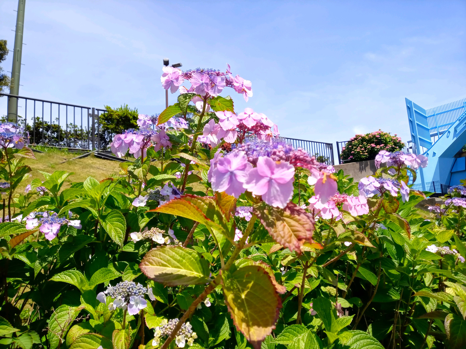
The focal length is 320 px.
how long is the hydrangea bud cluster at x=205, y=81 actually, not in the image
(A) 17 cm
(B) 29 cm
Answer: (A)
Say the depth of the hydrangea bud cluster at x=205, y=81.
(A) 15 cm
(B) 58 cm
(C) 8 cm
(D) 30 cm
Answer: (B)
What's the camera depth reading for the green leaf at x=175, y=266?
(A) 41 cm
(B) 70 cm
(C) 120 cm
(D) 206 cm
Answer: (A)
